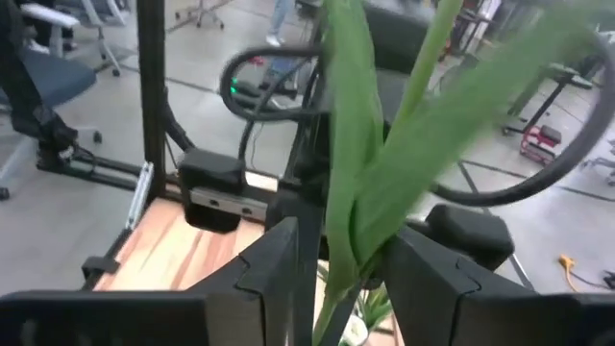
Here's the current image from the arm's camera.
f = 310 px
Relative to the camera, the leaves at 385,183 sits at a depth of 8.3 cm.
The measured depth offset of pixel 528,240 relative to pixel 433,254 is 241.0 cm.
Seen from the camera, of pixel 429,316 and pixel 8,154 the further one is pixel 8,154.
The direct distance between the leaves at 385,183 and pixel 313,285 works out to 7.9 cm.
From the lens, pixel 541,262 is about 231.9 cm away.
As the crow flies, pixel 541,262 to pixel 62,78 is 329.4 cm.
